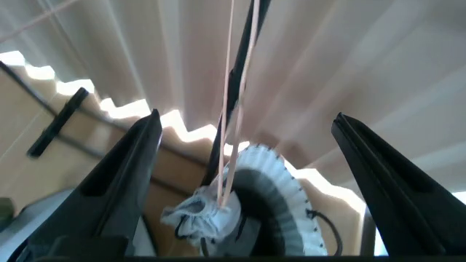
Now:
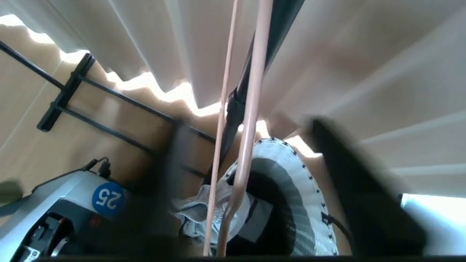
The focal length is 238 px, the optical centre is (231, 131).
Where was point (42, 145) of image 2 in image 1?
[29, 172]
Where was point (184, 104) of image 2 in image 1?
[173, 131]
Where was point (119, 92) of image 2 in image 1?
[110, 121]
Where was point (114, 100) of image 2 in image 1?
[105, 127]
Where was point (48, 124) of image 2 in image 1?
[39, 150]
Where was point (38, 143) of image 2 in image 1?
[25, 170]
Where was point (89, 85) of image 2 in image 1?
[81, 115]
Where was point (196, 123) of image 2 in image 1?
[184, 148]
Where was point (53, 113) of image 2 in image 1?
[44, 140]
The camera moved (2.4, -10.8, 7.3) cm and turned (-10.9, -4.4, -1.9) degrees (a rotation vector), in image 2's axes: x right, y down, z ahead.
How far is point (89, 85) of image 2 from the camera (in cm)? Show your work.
Same point in image 1: (81, 115)
Lens distortion: small
Corrected for the turn = (81, 115) rotated by (10.9, 4.4, 1.9) degrees = (102, 65)
Parallax in y = 65 − 85 = -20 px
Pixels from centre = 65 − 131 = -66 px
Depth = (focal length × move down − pixels from centre × move ahead) / parallax = (238 × (-10.8) − (-66) × 7.3) / (-20) = (-2570.4 − (-481.8)) / (-20) = -2088.6 / (-20) = 104.4 cm
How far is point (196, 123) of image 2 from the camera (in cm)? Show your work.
Same point in image 1: (184, 148)
Lens distortion: small
Corrected for the turn = (184, 148) rotated by (10.9, 4.4, 1.9) degrees = (203, 101)
Parallax in y = 101 − 123 = -22 px
Pixels from centre = 101 − 131 = -30 px
Depth = (focal length × move down − pixels from centre × move ahead) / parallax = (238 × (-10.8) − (-30) × 7.3) / (-22) = (-2570.4 − (-219)) / (-22) = -2351.4 / (-22) = 106.9 cm
